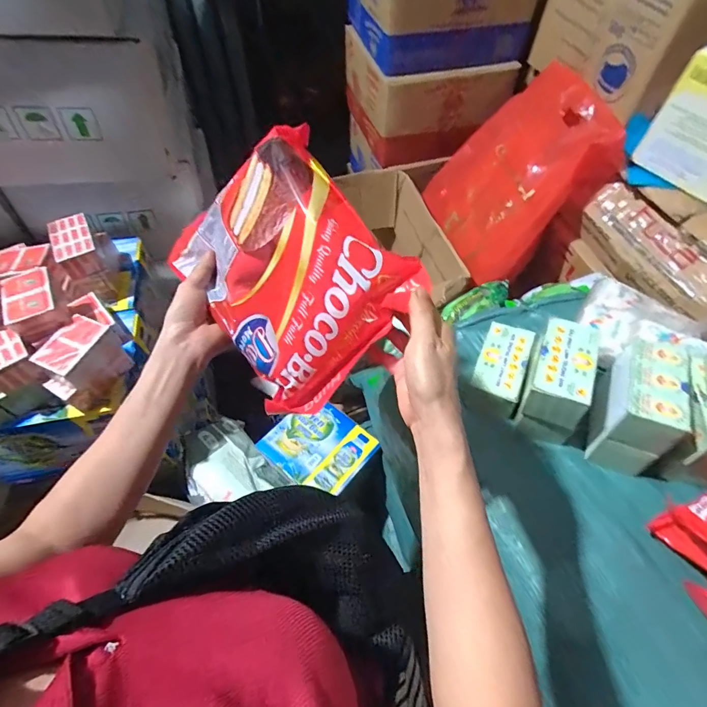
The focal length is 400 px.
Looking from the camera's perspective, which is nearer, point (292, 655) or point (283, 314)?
point (292, 655)

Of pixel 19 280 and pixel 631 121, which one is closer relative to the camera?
pixel 19 280

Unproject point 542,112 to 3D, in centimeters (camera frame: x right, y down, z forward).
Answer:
(43.4, -55.4, 92.1)

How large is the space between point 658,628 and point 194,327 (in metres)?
0.66

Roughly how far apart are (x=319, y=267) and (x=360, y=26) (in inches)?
44.85

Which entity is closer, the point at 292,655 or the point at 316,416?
the point at 292,655

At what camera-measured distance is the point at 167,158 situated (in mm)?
931

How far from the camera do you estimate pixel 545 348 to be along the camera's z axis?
0.57 meters

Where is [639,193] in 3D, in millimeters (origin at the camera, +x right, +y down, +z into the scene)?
(581, -327, 815)

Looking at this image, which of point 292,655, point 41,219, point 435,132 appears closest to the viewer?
point 292,655

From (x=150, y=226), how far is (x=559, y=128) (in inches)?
41.35

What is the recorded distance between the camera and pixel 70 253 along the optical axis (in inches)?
32.48

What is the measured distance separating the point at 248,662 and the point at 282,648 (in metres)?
0.02

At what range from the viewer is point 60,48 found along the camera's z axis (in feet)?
2.39

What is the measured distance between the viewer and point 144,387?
15.56 inches

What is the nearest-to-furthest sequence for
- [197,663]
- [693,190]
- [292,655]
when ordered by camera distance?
1. [197,663]
2. [292,655]
3. [693,190]

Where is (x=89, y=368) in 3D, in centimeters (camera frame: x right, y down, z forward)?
(-53.4, 3.0, 81.1)

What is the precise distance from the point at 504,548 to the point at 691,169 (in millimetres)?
764

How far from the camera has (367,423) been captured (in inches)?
47.55

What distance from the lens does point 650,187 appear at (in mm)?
803

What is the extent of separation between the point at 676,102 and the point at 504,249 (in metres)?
0.38

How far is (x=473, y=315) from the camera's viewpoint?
0.78m

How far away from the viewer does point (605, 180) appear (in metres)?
0.84
